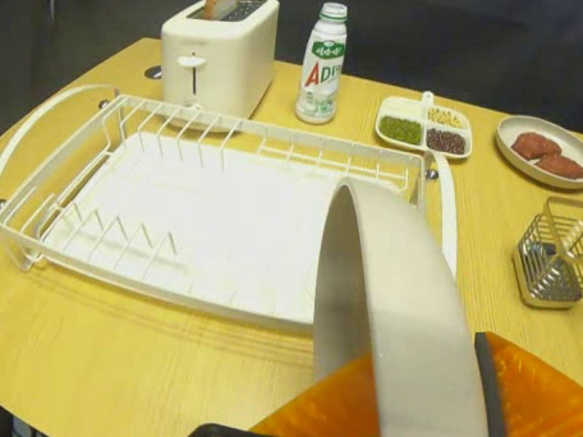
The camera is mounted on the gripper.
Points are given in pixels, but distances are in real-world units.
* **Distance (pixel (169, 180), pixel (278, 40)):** 52 centimeters
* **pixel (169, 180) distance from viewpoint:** 48 centimeters
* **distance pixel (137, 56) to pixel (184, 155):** 42 centimeters
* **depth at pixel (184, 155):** 52 centimeters
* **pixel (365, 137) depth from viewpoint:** 57 centimeters
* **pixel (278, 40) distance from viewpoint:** 83 centimeters
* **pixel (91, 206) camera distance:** 44 centimeters
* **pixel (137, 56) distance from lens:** 77 centimeters
